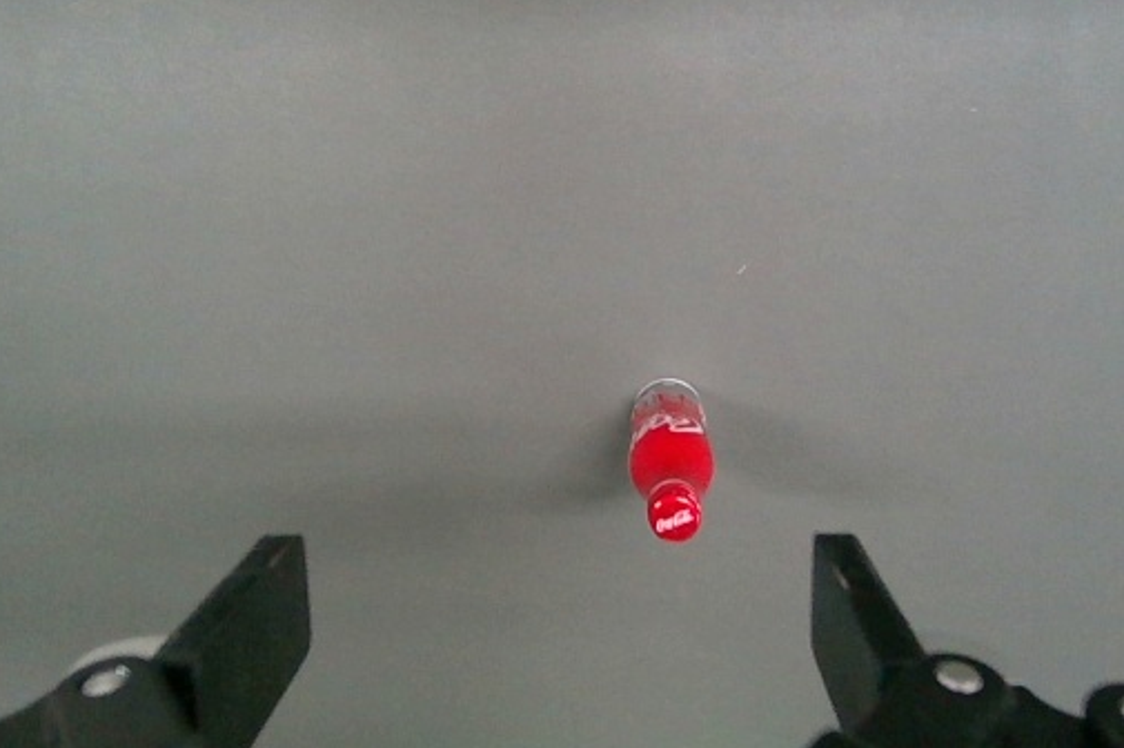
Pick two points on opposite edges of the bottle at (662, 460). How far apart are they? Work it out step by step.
Real span ≈ 5.2 cm
Endpoints: (630, 460), (713, 460)
Apparent span = 713 - 630 = 83 px
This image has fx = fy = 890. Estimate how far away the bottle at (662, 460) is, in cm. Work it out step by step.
Distance = focal length · real span / apparent span = 890 · 5.2 / 83 = 55.8 cm
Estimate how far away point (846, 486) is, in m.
0.643
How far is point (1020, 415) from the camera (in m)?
0.632
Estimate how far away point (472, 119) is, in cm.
61.2
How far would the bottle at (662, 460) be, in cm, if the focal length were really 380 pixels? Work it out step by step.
Distance = focal length · real span / apparent span = 380 · 5.2 / 83 = 23.8 cm
